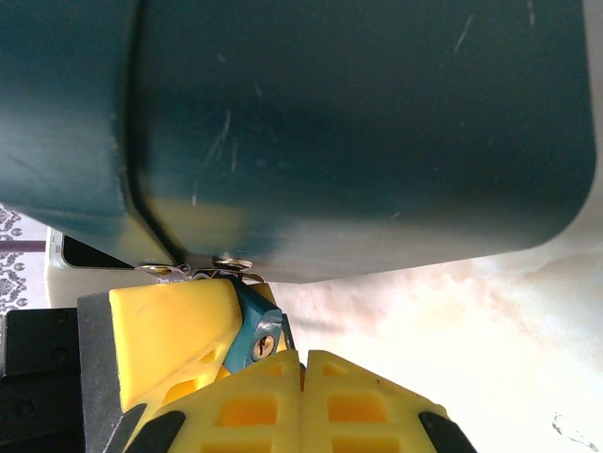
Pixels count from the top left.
(1) The padlock at (256, 330): less than 20 cm from camera?
(A) Yes (B) No
Solution: A
(2) Find the distance between the thin silver shackle at (235, 263) and the camera.
(A) 5.2 cm (B) 11.2 cm
Solution: B
(3) Camera distance of the surface at (256, 260)?
(A) 5.9 cm (B) 10.4 cm (C) 3.4 cm (D) 18.2 cm
Solution: B
(4) distance from camera to the surface at (179, 224)?
(A) 12.5 cm (B) 22.9 cm (C) 6.8 cm
Solution: C
